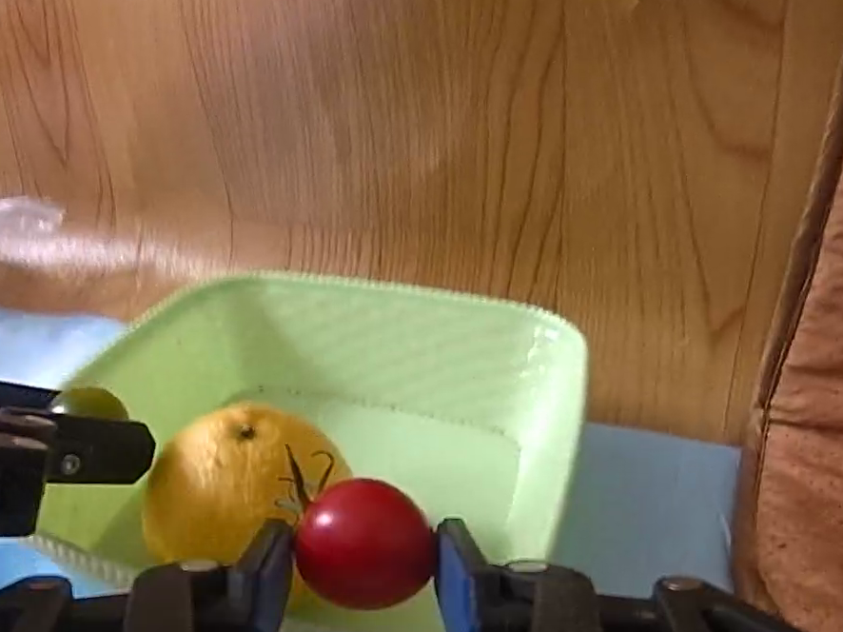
Query: Which way, leftward or rightward in the camera's view, must the yellow fruit seen at (220, 477) be slid to knock into the red tomato seen at (367, 549)?
1. rightward 2. leftward
Result: 1. rightward
Query: Slicing the image top to bottom at a point between the yellow fruit seen at (220, 477) and the red tomato seen at (367, 549), would the yellow fruit seen at (220, 477) be in the left or right half?
1. right 2. left
Result: 2. left
